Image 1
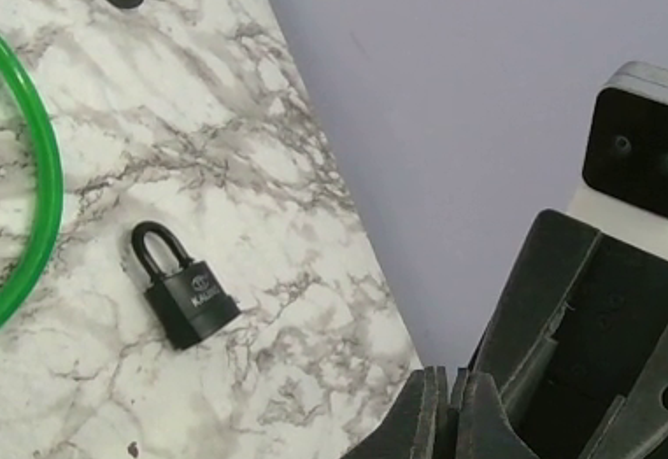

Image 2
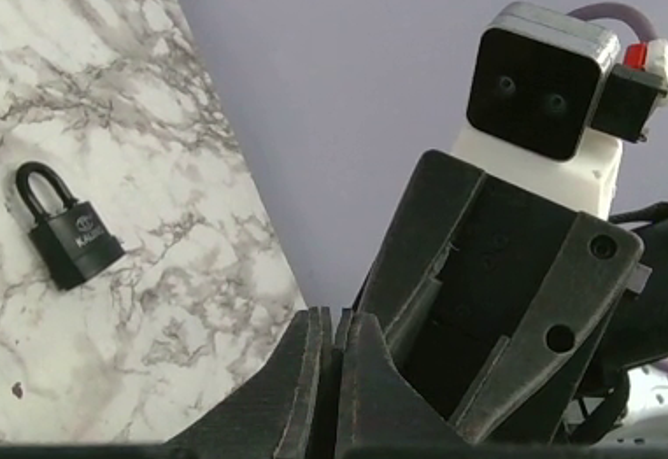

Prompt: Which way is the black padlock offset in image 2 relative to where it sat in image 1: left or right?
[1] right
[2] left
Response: [2] left

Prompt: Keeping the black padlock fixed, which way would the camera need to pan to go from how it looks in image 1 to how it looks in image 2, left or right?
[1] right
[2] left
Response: [1] right

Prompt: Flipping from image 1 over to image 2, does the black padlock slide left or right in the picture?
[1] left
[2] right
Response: [1] left

